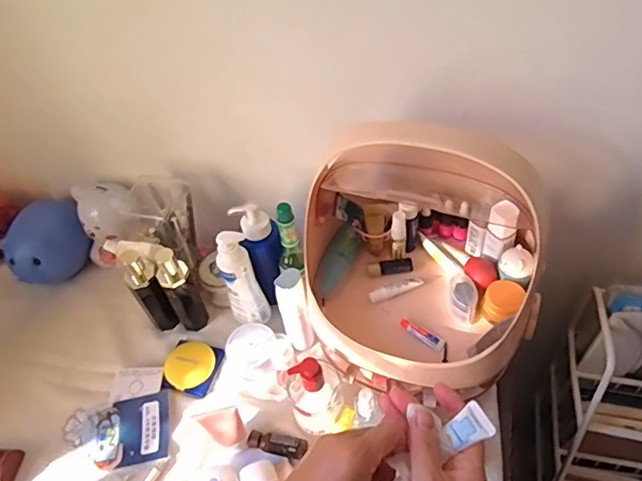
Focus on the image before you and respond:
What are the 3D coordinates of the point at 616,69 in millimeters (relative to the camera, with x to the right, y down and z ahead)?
(359, -208, 625)

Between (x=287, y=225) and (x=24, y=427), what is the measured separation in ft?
1.681

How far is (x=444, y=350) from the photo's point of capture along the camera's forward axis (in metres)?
0.661

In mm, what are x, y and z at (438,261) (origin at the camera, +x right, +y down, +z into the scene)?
(172, 30, 752)

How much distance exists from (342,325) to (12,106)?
0.912 metres

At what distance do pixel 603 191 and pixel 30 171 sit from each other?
1270mm

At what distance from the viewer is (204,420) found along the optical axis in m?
0.653

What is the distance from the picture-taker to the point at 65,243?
2.930ft

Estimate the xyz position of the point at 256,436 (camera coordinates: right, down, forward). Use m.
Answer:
(-0.088, 0.271, 0.710)

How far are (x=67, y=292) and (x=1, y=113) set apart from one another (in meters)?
0.480

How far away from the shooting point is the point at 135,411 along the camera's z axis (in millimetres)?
766

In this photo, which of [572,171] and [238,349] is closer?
[572,171]

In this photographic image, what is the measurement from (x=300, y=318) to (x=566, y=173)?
1.382 feet

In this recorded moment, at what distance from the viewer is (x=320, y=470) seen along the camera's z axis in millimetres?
377

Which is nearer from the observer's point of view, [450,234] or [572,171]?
[572,171]

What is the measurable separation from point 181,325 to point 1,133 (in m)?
0.683

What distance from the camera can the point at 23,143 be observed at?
1.219 m

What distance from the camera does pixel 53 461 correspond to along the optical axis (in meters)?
0.736

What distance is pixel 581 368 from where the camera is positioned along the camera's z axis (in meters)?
0.822

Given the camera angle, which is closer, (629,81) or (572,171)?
(629,81)

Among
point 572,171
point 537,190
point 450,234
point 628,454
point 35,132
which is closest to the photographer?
point 537,190

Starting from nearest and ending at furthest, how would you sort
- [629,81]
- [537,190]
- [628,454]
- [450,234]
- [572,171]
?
[537,190], [629,81], [572,171], [450,234], [628,454]

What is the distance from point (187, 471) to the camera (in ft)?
2.314
